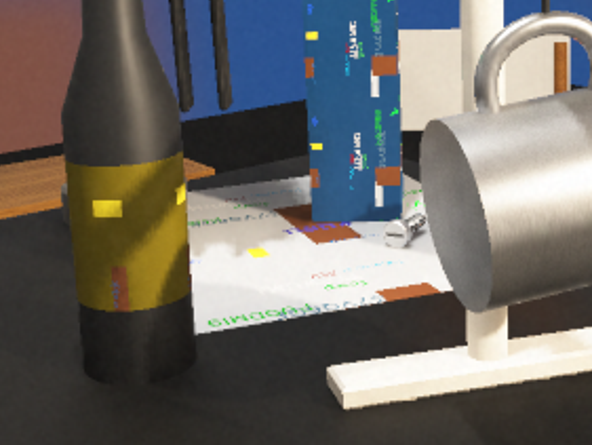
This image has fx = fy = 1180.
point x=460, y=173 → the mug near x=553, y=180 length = 4cm
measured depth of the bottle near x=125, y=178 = 59cm
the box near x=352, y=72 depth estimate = 84cm
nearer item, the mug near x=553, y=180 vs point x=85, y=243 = the mug near x=553, y=180
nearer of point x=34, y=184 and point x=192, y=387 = point x=192, y=387
